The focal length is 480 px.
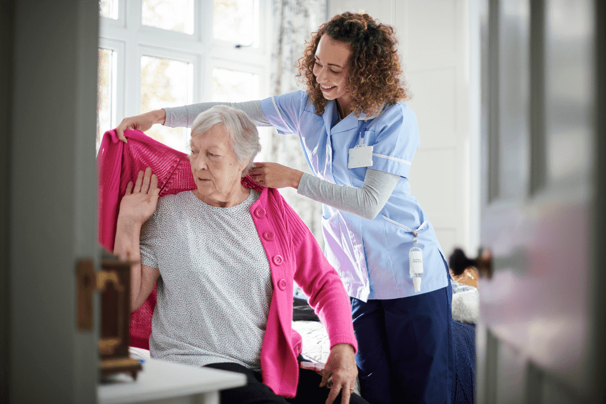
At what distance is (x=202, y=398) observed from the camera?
0.93m

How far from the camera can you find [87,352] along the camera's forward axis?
25.7 inches

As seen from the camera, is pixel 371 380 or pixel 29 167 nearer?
pixel 29 167

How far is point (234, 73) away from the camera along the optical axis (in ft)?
12.9

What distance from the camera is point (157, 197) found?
1576 mm

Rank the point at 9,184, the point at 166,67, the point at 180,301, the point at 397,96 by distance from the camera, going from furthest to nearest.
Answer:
the point at 166,67 → the point at 397,96 → the point at 180,301 → the point at 9,184

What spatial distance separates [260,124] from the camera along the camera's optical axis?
196 cm

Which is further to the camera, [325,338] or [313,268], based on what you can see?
[325,338]

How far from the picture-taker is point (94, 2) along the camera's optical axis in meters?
0.66

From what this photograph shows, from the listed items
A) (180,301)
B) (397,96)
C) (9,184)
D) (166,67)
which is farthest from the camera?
(166,67)

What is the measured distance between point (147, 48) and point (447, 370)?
2.98m

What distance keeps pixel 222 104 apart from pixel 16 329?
124 cm

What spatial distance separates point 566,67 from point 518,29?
209 millimetres

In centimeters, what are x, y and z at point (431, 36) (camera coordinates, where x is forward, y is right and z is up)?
(379, 101, 130)

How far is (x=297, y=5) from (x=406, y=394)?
326 cm

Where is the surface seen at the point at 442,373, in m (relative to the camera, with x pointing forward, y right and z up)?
(1.62, 0.47, -0.58)

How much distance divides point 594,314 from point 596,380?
69 mm

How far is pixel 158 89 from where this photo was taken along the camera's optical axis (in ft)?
11.9

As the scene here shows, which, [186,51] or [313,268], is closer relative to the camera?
[313,268]

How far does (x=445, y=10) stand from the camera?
374 cm

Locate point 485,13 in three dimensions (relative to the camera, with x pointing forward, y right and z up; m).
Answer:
(0.92, 0.35, 0.36)

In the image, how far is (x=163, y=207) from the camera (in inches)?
61.2

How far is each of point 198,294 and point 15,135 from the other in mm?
879
